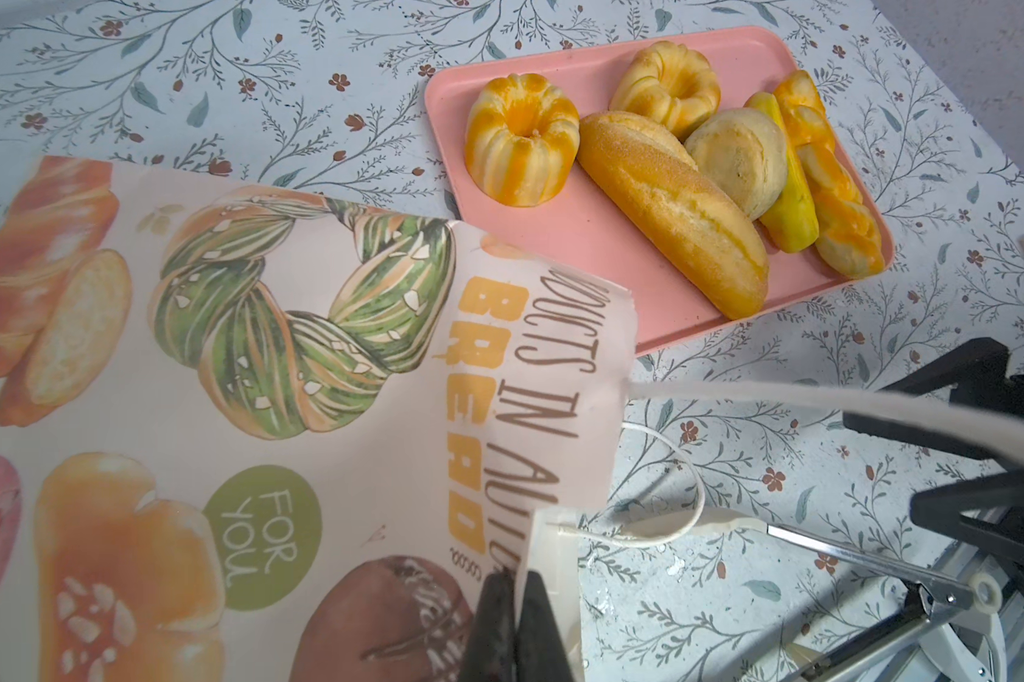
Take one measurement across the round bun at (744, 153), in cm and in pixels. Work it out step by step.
Real span: about 7.5 cm
Endpoints: (709, 119), (782, 190)
Apparent span = sqrt((782 - 709)^2 + (190 - 119)^2) = 102 px
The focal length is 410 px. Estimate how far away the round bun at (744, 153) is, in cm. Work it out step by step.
Distance from the camera = focal length * real span / apparent span = 410 * 7.5 / 102 = 30.1 cm
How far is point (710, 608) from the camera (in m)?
0.284
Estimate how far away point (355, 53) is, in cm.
35.4
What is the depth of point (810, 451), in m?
0.326
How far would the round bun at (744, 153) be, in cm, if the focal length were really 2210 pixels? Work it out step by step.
Distance from the camera = focal length * real span / apparent span = 2210 * 7.5 / 102 = 162.5 cm
